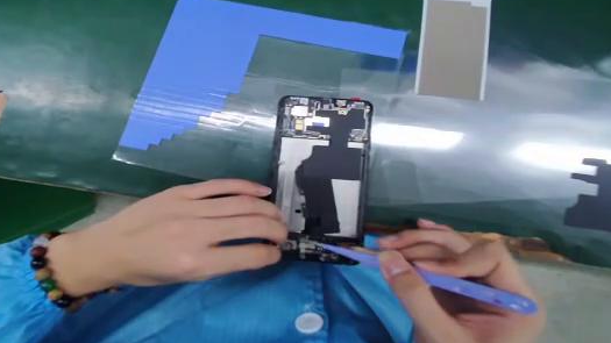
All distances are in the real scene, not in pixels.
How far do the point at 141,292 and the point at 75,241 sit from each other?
130mm

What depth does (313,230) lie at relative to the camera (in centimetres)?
30.6

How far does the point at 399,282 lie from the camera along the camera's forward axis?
10.17 inches

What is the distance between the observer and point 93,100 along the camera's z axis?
0.269 m

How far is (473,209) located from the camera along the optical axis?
1.083 ft

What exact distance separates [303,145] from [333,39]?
12.3 centimetres

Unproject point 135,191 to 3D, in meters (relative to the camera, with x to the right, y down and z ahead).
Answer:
(-0.139, 0.023, 0.287)

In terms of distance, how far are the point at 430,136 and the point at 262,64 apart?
15.8 centimetres

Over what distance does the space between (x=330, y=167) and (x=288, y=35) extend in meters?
0.150

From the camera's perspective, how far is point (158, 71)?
276 millimetres

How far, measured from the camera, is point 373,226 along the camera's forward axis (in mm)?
332

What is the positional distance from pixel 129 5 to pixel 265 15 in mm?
121

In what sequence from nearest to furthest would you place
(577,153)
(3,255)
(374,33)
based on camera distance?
(3,255), (374,33), (577,153)

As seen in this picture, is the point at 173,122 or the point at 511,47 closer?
the point at 173,122

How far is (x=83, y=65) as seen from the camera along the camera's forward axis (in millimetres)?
264

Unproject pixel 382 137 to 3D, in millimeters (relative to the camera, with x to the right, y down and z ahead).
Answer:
(61, -38, 311)

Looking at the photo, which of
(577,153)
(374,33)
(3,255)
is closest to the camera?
(3,255)

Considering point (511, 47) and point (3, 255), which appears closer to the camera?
point (3, 255)

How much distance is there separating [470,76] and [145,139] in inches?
10.92

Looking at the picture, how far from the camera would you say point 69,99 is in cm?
26.7

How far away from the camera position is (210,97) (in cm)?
28.7

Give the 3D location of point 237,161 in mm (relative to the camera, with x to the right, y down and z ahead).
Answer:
(-55, -11, 293)
